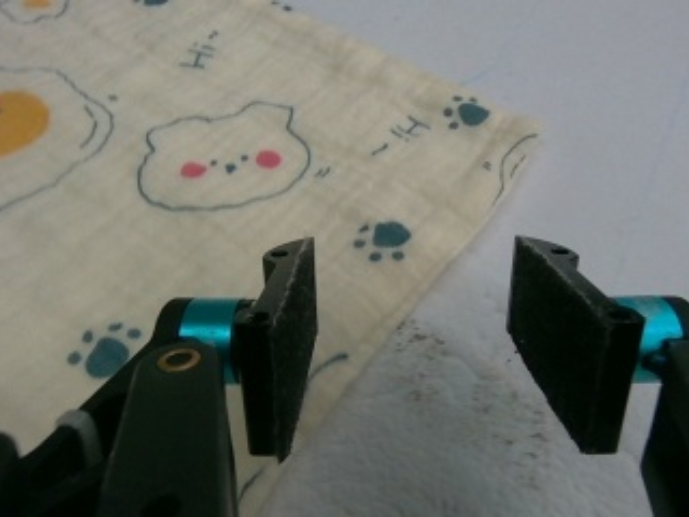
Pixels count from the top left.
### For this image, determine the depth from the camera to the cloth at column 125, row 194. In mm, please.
It's 148 mm away.

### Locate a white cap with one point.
I can't spot any white cap.

